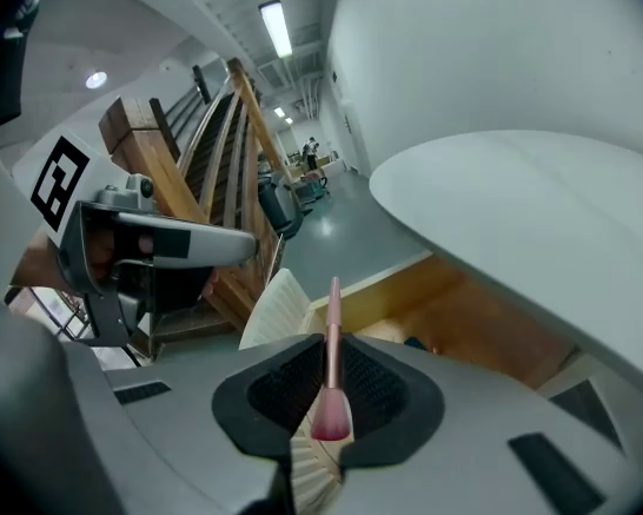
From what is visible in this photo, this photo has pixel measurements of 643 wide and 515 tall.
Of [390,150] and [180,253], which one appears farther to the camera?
[390,150]

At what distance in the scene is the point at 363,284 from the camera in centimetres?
25.9

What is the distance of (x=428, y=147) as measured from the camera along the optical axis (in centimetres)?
26.7

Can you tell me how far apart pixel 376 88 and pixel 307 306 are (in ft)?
6.006

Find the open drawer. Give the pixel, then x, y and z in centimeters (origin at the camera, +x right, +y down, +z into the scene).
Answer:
(457, 308), at (23.6, 9.2, 25.8)

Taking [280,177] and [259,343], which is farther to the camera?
[280,177]

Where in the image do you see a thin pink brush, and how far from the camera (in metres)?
(335, 303), 0.144 metres

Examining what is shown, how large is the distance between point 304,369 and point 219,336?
1380 mm

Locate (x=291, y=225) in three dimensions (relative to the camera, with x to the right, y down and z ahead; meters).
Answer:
(-0.351, -0.366, 2.036)

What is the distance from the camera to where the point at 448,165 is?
166 millimetres

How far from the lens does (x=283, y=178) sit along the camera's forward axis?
201.1 cm

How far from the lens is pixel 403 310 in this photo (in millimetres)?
298

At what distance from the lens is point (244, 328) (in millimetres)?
870

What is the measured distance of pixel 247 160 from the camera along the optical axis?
1.606 metres

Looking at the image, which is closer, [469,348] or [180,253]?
[180,253]

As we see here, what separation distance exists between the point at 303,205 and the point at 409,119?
2.112m

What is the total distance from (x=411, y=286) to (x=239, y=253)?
0.845 feet

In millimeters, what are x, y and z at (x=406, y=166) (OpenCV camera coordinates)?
(116, -124, 209)

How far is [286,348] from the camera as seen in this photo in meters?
0.084
